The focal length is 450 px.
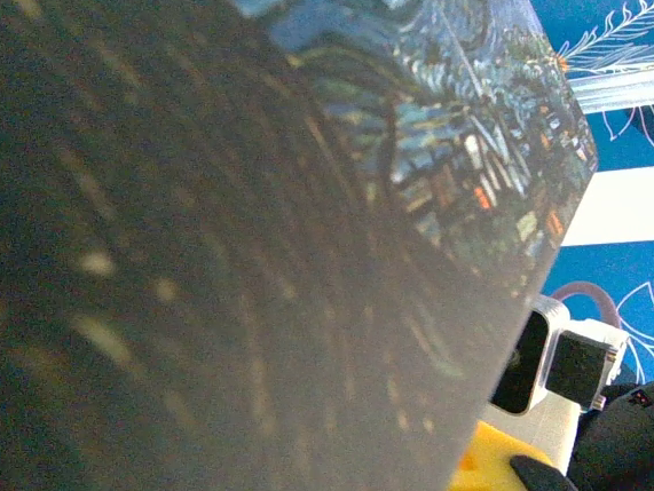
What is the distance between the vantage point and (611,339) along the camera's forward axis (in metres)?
0.17

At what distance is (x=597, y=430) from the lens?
0.688 feet

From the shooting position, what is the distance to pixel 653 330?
0.61m

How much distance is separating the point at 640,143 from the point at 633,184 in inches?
2.62

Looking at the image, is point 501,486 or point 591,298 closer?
point 501,486

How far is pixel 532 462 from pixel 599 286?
2.233 feet

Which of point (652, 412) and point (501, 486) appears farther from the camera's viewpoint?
point (652, 412)

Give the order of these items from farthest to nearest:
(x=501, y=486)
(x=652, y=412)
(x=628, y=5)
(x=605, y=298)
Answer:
(x=605, y=298) > (x=628, y=5) > (x=652, y=412) > (x=501, y=486)

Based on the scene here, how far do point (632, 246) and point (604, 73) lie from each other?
0.26 meters

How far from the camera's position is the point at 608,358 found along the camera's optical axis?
158 mm

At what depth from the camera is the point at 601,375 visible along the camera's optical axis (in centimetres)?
15.8

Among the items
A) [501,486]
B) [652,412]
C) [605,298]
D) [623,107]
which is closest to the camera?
[501,486]

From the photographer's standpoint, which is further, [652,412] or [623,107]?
[623,107]

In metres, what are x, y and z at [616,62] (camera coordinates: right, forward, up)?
(0.417, 0.639, 0.264)

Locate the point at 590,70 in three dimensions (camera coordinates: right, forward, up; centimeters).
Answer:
(39.0, 65.9, 26.0)

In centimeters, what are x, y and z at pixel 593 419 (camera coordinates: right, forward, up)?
(12.7, 21.3, -8.3)

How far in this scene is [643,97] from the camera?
0.67 m

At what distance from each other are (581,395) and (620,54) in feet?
2.12

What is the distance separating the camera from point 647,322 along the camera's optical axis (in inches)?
24.29

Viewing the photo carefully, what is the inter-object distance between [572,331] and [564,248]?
22.35 inches

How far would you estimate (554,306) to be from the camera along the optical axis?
0.16 m

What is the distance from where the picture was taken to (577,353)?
16.0 centimetres
